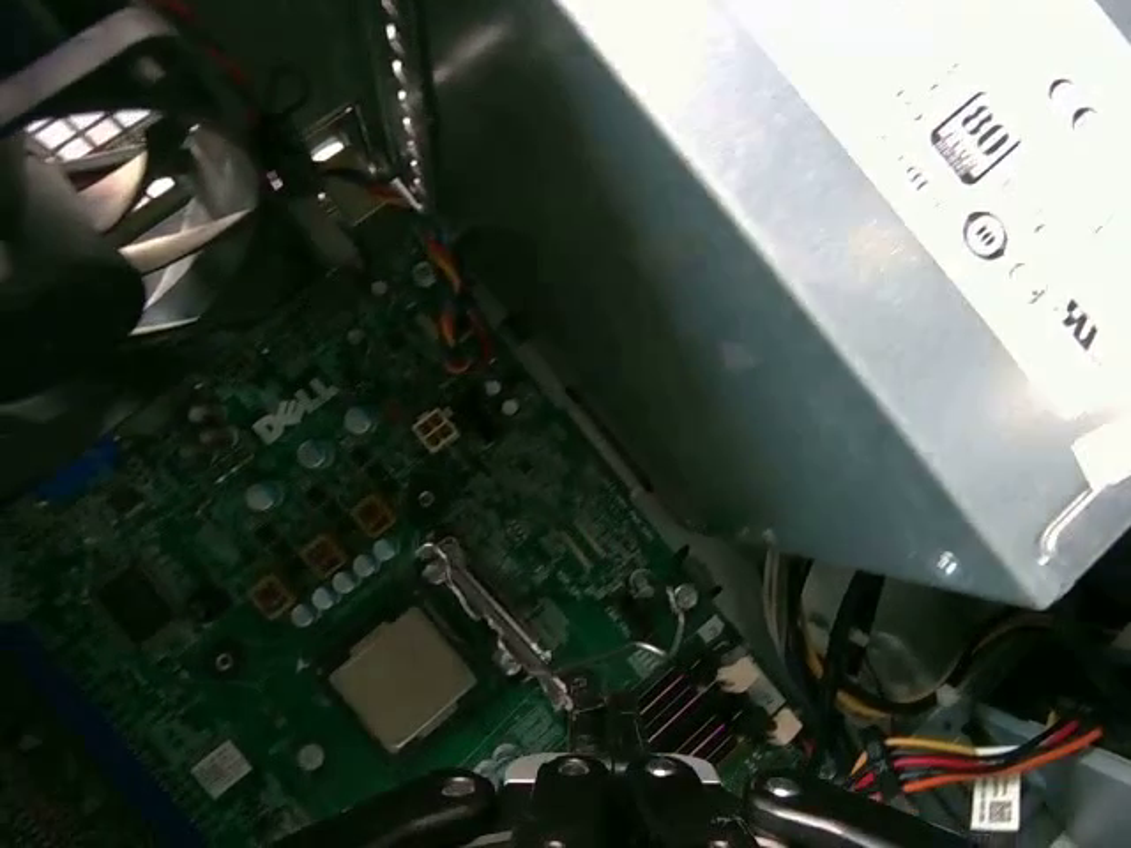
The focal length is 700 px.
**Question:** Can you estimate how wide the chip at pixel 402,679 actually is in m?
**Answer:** 0.033

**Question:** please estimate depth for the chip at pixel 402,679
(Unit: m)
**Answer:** 0.207

